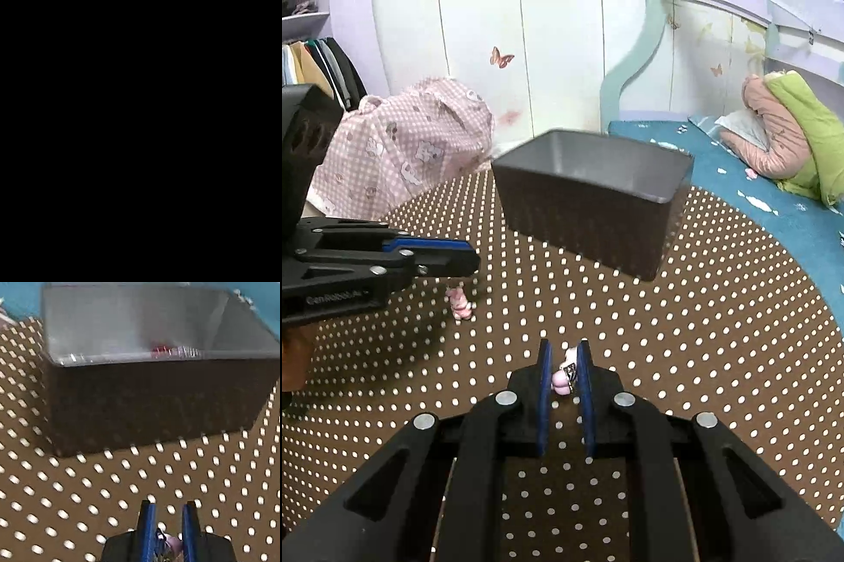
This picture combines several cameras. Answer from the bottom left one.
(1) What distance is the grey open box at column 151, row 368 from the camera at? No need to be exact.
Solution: approx. 0.15 meters
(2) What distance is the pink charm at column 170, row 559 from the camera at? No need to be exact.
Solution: approx. 0.11 meters
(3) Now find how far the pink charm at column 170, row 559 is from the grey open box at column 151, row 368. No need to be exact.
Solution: approx. 0.09 meters
